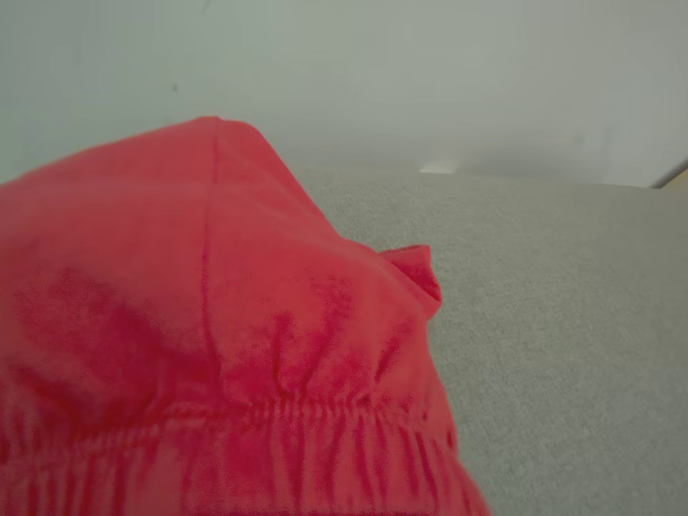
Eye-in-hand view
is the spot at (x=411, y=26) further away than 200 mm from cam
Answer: Yep.
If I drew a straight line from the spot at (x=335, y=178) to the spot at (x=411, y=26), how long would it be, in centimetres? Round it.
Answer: 27 cm.
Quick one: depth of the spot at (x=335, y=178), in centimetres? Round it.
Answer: 24 cm.
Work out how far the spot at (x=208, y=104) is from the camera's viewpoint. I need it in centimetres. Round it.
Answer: 42 cm.
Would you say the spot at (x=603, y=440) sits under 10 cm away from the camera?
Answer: Nope.
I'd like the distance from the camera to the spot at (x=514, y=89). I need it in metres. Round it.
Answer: 0.50 m.
